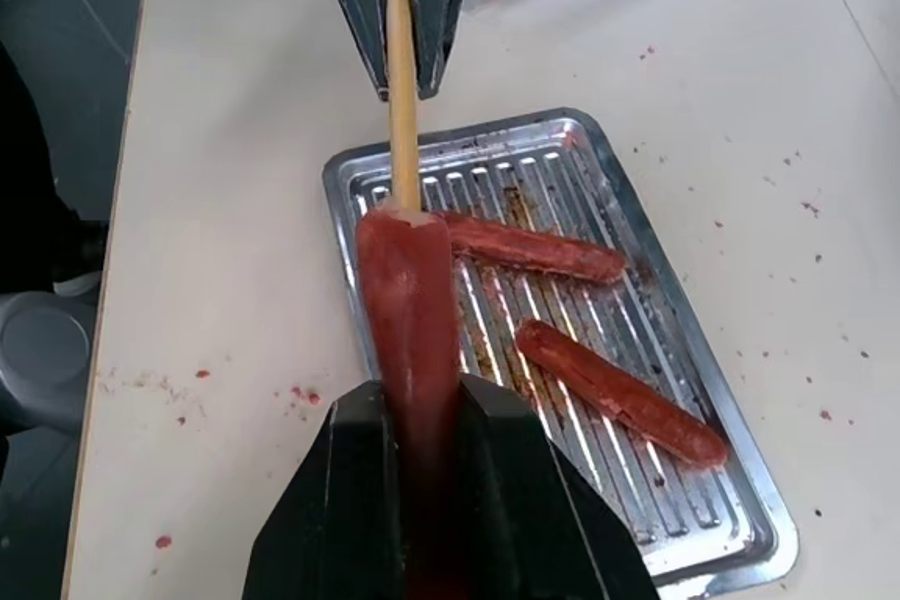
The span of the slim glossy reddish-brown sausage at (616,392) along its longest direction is 0.09 meters.
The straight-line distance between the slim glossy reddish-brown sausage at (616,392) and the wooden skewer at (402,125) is 0.16 meters.
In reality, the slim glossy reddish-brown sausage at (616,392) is 0.02 meters wide.
